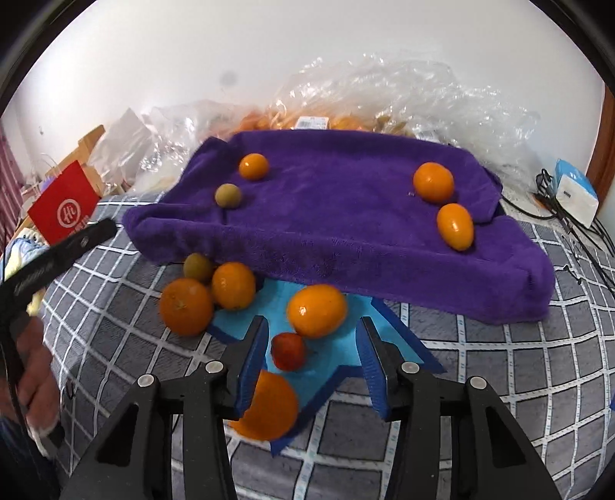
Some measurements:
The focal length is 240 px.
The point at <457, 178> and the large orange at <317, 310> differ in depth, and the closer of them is the large orange at <317, 310>.
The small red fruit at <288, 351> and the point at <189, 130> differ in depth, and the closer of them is the small red fruit at <288, 351>.
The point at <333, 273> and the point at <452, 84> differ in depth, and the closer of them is the point at <333, 273>.
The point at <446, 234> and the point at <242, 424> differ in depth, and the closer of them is the point at <242, 424>.
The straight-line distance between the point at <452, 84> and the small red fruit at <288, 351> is 42.4 centimeters.
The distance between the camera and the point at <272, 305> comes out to 16.0 centimeters.
